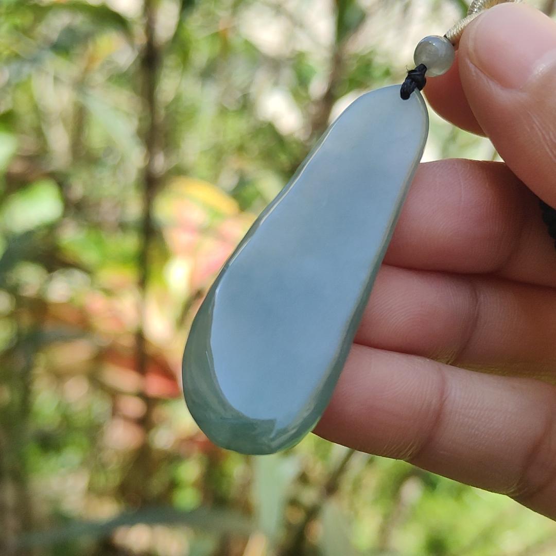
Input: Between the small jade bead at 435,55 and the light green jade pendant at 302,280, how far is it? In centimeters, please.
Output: About 3.9 centimeters
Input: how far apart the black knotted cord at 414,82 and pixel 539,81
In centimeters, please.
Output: About 1.9 centimeters
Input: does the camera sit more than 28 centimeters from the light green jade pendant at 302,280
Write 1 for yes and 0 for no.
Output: 0
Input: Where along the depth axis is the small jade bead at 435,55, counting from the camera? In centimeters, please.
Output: About 13.0 centimeters
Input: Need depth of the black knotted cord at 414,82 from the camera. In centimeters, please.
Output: About 13.4 centimeters
